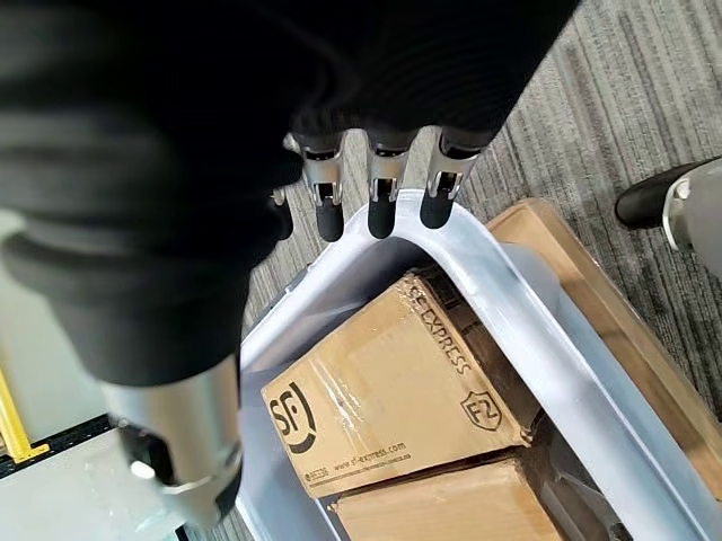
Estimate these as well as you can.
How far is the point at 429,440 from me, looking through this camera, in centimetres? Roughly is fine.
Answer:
29 centimetres from the camera.
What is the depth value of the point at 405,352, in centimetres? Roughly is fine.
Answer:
Its depth is about 28 centimetres.
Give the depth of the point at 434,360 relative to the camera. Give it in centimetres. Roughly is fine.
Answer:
About 27 centimetres.
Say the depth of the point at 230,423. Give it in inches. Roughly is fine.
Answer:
Depth: 3 inches.
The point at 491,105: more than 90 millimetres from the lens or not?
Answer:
no
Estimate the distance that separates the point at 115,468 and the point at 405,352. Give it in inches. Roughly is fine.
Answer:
Looks like 58 inches.
